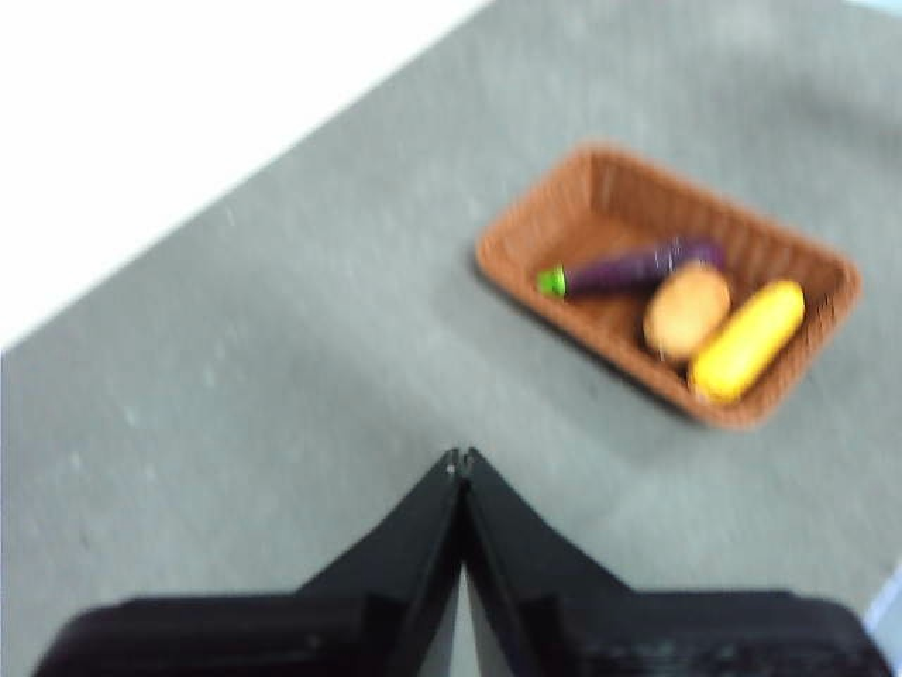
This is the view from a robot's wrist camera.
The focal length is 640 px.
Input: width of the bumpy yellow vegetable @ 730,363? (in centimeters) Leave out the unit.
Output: 4.7
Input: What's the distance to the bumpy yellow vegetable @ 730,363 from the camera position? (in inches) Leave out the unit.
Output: 20.4
